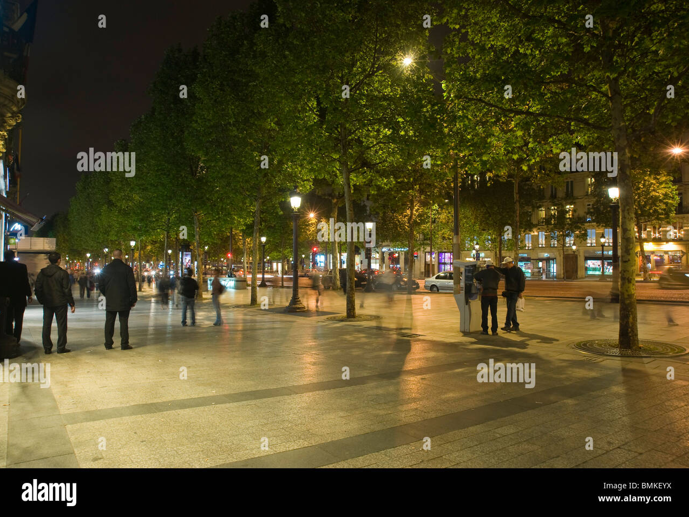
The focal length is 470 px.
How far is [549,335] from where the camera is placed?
40.1ft

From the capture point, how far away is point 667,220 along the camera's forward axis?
42567mm

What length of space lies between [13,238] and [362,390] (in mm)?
28024

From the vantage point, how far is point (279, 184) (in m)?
24.8

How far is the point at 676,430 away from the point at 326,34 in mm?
14198

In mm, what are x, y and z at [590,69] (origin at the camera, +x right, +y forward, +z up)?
(5748, 10945, 4420)

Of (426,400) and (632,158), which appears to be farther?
(632,158)

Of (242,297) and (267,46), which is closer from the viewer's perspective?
(267,46)

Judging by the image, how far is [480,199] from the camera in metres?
52.2

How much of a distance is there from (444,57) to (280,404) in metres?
10.5

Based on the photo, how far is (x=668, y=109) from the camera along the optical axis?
11.5 metres

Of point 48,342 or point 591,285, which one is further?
point 591,285

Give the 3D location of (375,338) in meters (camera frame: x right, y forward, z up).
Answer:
(0.80, 12.16, -2.07)

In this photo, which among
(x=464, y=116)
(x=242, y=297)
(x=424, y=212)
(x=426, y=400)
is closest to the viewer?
(x=426, y=400)

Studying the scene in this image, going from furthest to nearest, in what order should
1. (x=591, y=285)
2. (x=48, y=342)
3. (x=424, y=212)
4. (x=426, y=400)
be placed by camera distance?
1. (x=424, y=212)
2. (x=591, y=285)
3. (x=48, y=342)
4. (x=426, y=400)

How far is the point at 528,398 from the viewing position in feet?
21.1

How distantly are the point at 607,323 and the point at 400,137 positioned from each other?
343 inches

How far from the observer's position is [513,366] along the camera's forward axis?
8394 mm

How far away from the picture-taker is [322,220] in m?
57.5

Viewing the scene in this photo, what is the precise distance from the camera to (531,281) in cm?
5310

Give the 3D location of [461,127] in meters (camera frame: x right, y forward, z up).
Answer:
(3.16, 12.70, 3.54)

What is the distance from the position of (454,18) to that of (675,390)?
33.4 feet

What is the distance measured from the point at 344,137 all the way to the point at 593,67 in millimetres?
8233
